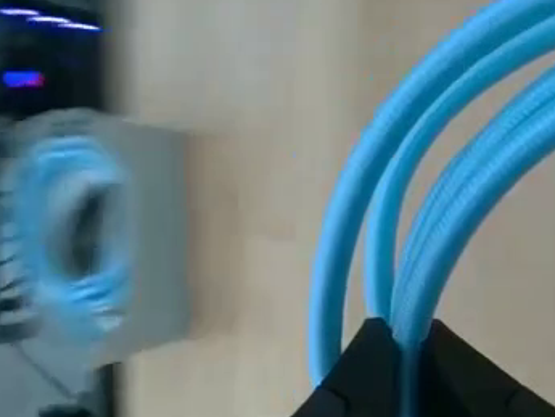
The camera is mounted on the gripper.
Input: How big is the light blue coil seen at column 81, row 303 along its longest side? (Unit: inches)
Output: About 6.2 inches, I think.
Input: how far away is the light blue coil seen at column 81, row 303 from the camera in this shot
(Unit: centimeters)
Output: I'd say 40.5 centimeters.
